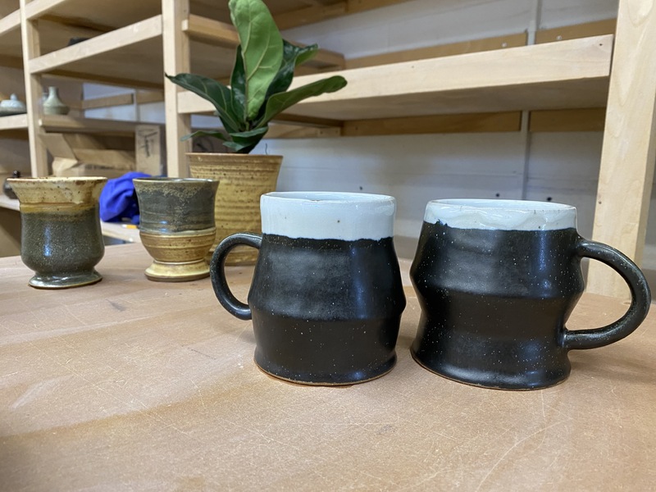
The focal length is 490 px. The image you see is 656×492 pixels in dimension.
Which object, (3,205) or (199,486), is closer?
(199,486)

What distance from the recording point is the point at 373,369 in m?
0.37

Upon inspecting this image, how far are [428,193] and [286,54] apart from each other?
669 millimetres

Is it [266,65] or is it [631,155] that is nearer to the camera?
[631,155]

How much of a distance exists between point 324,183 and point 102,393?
127cm

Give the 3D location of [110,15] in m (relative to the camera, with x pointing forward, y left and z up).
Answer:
(1.49, 0.66, 0.70)

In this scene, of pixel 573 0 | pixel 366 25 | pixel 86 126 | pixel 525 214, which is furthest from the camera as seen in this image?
pixel 86 126

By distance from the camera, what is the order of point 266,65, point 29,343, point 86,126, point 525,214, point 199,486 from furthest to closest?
point 86,126
point 266,65
point 29,343
point 525,214
point 199,486

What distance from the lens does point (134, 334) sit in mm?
465

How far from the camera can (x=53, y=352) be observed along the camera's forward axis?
0.42 m

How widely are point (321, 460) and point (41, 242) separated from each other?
478 millimetres

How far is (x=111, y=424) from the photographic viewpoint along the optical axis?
31cm

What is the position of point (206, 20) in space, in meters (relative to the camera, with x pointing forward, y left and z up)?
(1.02, 0.25, 0.47)

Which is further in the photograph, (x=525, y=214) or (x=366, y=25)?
(x=366, y=25)

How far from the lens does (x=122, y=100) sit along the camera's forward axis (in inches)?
95.7

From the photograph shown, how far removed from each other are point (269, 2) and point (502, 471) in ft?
4.81

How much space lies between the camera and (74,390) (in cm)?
35

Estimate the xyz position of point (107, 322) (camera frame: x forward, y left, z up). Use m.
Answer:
(0.49, 0.22, -0.08)

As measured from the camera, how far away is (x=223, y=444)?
0.94ft

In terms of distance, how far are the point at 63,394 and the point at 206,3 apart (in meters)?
1.32

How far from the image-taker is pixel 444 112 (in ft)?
3.92

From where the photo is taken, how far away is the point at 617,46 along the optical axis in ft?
1.87

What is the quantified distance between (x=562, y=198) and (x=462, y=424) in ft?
3.11
